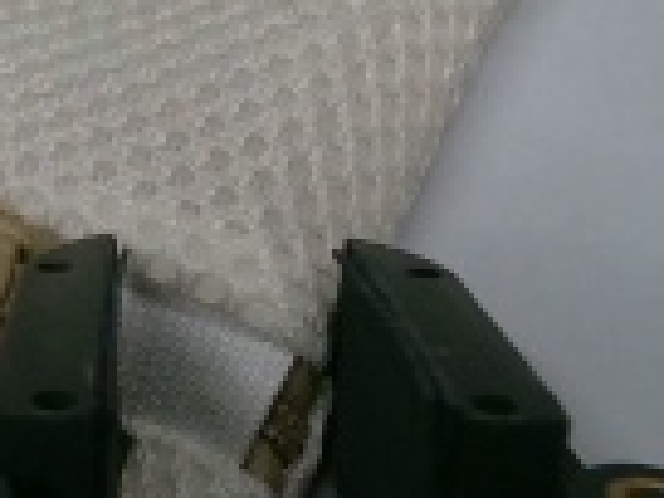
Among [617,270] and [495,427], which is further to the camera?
[617,270]

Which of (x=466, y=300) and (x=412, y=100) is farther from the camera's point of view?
(x=412, y=100)

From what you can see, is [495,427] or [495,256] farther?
[495,256]

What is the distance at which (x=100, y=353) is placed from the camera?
77 mm

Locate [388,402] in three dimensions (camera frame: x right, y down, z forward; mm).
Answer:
(4, 12, 84)

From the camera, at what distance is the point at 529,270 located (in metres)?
0.12

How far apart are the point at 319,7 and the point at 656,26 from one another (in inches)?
1.76

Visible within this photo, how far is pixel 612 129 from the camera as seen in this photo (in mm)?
130

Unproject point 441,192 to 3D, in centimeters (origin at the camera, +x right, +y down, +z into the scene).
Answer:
(1.1, -0.6, 11.5)

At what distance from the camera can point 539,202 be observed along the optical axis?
0.12 meters

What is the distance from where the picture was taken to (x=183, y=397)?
97 mm

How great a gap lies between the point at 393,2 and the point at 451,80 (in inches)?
0.41

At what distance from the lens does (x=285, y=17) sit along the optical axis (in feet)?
0.38

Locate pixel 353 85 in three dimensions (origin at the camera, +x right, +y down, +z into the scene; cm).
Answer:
(0.2, -1.6, 11.0)

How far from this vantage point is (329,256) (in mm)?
104

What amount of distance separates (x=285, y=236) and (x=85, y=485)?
0.04 m

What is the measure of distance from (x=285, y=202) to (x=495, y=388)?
0.04m

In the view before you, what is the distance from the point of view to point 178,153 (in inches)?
4.09

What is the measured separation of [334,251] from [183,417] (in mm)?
22

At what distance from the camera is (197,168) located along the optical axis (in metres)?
0.10

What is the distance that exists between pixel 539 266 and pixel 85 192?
0.165 feet
